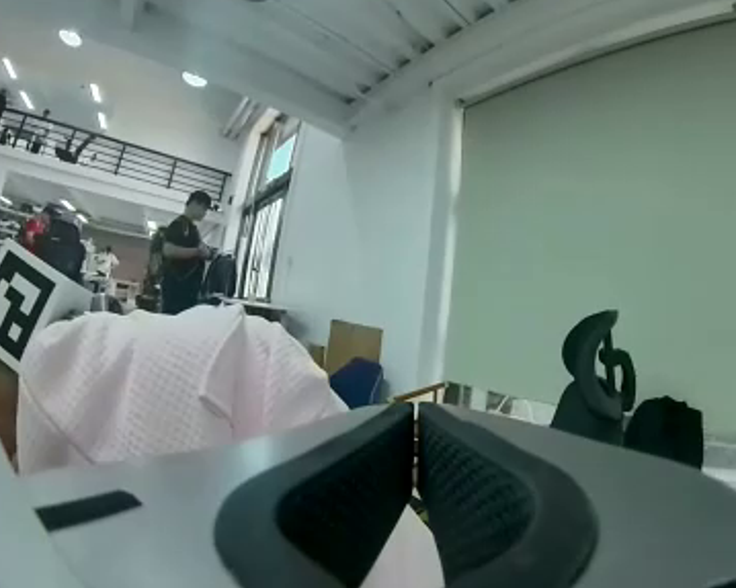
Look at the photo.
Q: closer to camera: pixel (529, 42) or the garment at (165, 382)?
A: Measured from the camera, the closer of pixel (529, 42) and the garment at (165, 382) is the garment at (165, 382).
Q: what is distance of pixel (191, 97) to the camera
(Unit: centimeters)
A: The estimated depth of pixel (191, 97) from the camera is 624.6 cm.
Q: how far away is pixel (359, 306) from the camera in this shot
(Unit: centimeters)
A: The camera is separated from pixel (359, 306) by 223.3 cm.
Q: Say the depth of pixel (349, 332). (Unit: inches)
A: From the viewpoint of this photo, pixel (349, 332) is 90.3 in away.
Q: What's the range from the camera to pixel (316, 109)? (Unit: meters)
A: Pixel (316, 109) appears at a camera distance of 2.486 m.
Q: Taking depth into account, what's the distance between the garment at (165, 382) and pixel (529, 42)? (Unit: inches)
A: Measured in 3D, the distance from the garment at (165, 382) to pixel (529, 42) is 81.8 in.
